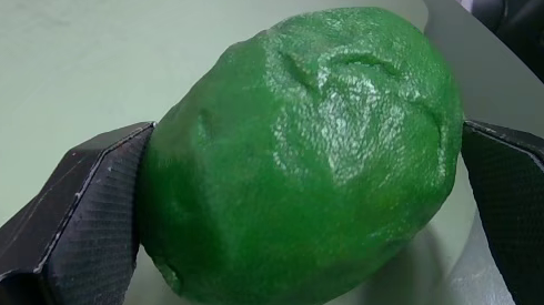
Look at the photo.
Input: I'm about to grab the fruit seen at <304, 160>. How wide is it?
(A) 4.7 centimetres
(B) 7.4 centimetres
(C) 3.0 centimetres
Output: (A) 4.7 centimetres
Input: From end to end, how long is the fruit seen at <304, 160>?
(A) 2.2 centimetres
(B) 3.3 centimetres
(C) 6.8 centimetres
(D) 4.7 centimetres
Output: (C) 6.8 centimetres
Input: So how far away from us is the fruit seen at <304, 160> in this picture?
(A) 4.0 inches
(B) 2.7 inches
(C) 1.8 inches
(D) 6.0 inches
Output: (B) 2.7 inches
